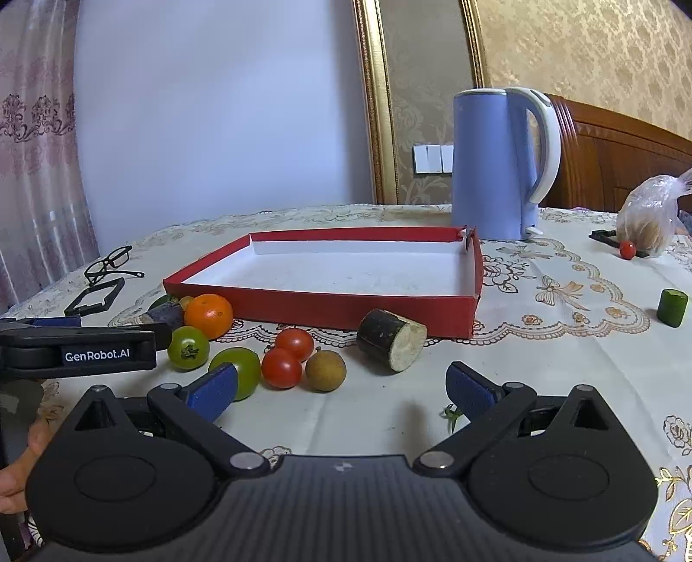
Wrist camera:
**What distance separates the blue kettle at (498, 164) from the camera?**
403 millimetres

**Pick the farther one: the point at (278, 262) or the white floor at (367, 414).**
The point at (278, 262)

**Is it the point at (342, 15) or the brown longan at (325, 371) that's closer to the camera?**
The brown longan at (325, 371)

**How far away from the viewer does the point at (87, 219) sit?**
1087 millimetres

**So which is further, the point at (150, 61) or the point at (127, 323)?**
The point at (150, 61)

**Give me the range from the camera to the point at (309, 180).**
1060 millimetres

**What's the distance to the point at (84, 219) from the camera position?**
1077 millimetres

